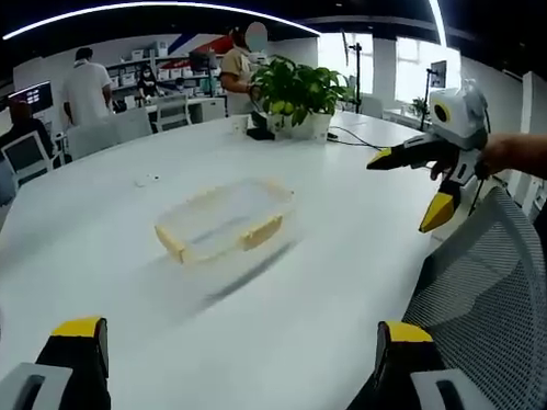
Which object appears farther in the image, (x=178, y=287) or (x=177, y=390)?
(x=178, y=287)

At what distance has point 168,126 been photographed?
2958 millimetres

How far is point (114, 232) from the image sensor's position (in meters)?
0.334

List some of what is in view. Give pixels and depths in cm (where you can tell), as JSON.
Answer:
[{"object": "clear plastic food container", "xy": [224, 220]}, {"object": "round white table", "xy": [116, 273], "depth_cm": 25.9}, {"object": "grey mesh chair", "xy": [467, 306]}, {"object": "potted plant", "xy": [297, 92], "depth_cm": 75.8}]

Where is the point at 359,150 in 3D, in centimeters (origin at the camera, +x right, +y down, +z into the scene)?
(31.4, -19.7, 79.1)

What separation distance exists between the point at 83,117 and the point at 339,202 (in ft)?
8.251

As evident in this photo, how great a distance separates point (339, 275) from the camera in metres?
0.287

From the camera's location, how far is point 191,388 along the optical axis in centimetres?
15.0

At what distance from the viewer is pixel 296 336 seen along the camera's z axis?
211 millimetres

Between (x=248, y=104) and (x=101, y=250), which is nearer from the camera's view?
(x=101, y=250)

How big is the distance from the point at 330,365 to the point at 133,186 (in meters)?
0.547

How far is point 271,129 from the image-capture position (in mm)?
925

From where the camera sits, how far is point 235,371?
0.173 metres

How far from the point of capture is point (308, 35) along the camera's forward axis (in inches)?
202.94

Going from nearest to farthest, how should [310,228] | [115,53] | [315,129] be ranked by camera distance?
[310,228] → [315,129] → [115,53]

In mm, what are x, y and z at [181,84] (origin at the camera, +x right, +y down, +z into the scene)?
(-2175, -3009, 4864)

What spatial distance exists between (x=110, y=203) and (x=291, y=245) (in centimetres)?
40.0

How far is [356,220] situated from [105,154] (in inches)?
37.67
